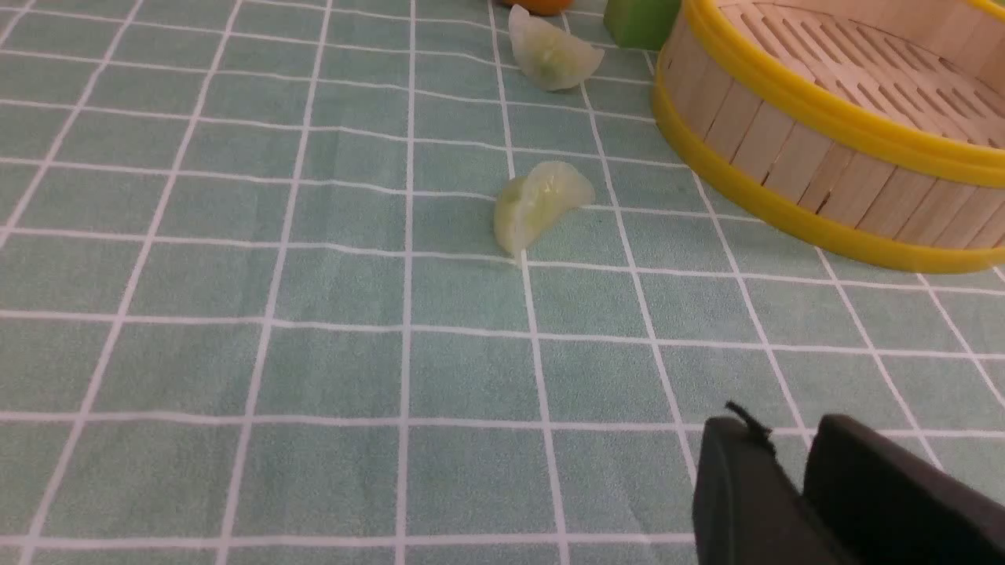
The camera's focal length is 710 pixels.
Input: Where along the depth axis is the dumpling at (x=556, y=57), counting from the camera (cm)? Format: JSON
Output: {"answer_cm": 39.4}
